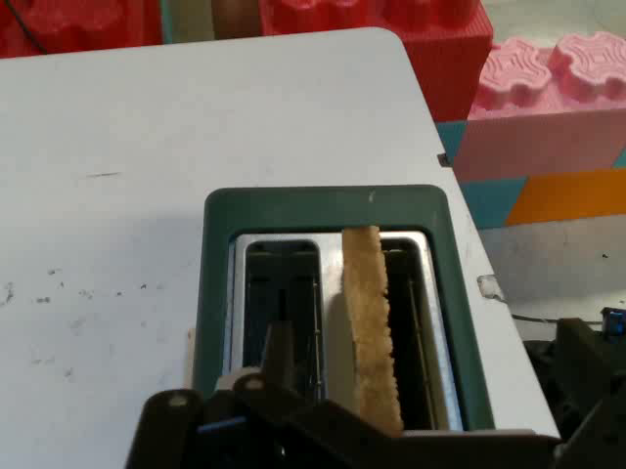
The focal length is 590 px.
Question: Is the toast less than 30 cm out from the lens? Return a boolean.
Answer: True

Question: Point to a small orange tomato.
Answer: I'd need a view that shows the small orange tomato, and this one doesn't.

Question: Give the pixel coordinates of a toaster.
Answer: <220, 294>

